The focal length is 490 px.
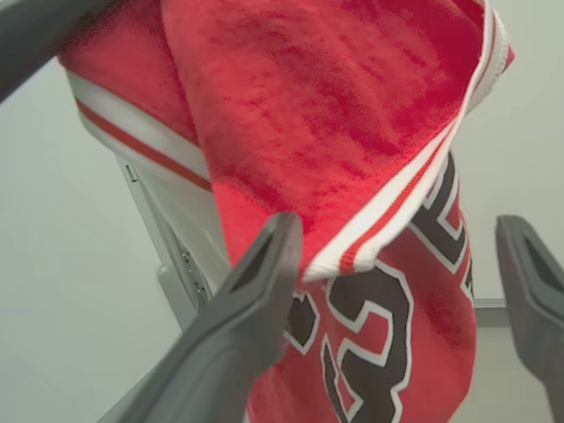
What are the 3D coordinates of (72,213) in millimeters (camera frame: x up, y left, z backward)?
(-3, 354, -926)

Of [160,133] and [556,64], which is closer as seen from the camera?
[160,133]

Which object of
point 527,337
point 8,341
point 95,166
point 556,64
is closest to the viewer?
point 527,337

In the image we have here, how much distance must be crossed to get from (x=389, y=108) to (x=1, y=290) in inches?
32.97

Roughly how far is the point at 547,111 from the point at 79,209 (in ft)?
2.66

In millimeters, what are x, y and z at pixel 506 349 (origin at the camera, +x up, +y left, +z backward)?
(-254, -404, -839)

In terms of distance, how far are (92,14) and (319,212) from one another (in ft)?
0.28

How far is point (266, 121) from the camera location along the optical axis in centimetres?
13.9

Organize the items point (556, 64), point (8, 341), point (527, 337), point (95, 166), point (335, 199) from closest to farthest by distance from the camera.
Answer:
1. point (527, 337)
2. point (335, 199)
3. point (556, 64)
4. point (8, 341)
5. point (95, 166)

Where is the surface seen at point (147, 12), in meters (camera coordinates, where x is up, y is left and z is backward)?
(0.060, 0.040, -0.153)

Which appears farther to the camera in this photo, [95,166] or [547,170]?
[95,166]

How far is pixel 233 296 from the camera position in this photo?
90 millimetres

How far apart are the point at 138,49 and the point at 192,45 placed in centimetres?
2.0

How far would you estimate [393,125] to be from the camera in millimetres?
140

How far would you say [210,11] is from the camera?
140 mm

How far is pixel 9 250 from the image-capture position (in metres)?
0.84

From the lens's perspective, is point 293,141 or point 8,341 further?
point 8,341

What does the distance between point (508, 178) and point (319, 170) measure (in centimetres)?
73.7

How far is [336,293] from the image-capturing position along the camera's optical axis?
13.8cm

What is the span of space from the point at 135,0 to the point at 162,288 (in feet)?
3.17

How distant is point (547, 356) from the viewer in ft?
0.25

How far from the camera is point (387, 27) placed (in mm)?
140

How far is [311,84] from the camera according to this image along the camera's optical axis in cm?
14.0
